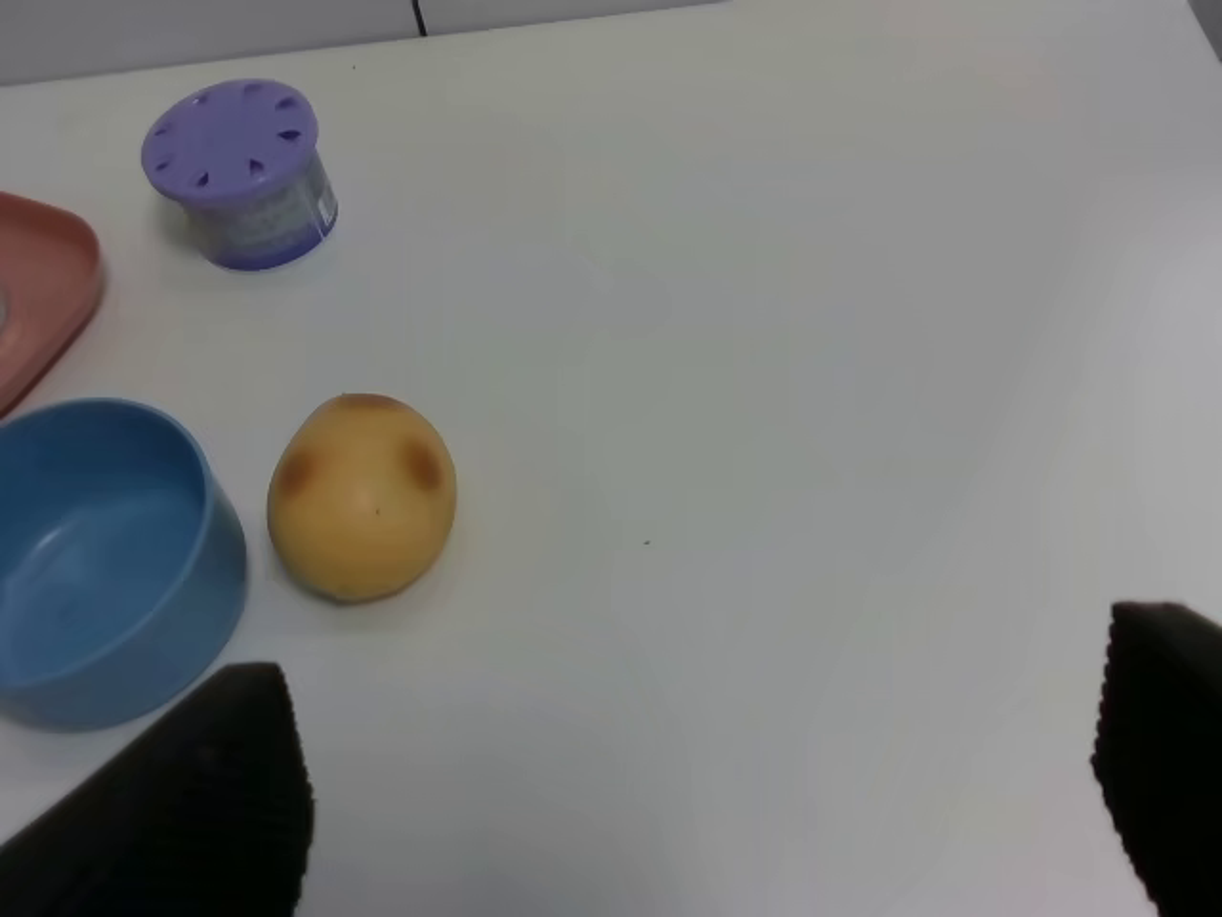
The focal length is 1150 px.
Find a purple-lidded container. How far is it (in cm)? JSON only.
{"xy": [239, 170], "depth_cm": 49.3}
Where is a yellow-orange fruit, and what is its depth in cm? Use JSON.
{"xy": [365, 495], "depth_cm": 38.4}
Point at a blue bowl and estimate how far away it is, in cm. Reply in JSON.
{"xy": [94, 562], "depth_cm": 44.6}
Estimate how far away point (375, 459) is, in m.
0.389
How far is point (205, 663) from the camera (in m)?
0.409
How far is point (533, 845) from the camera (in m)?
0.369
